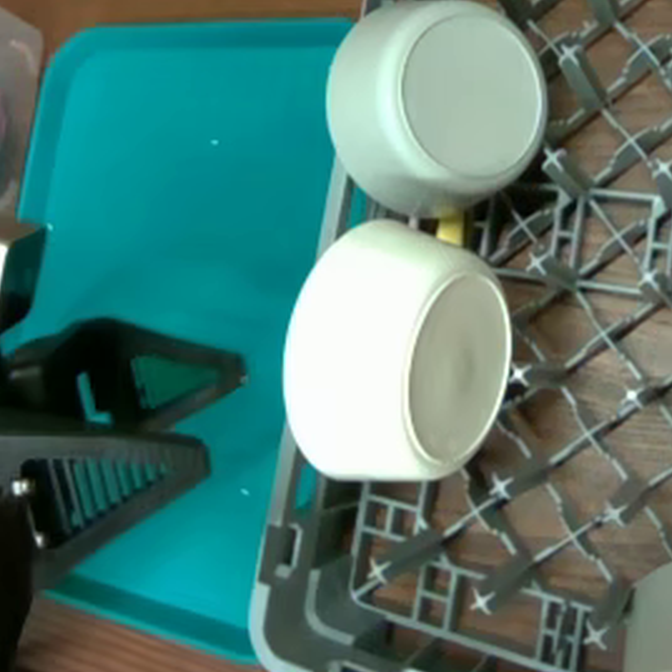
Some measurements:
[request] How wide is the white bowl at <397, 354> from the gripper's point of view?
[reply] 0.104 m
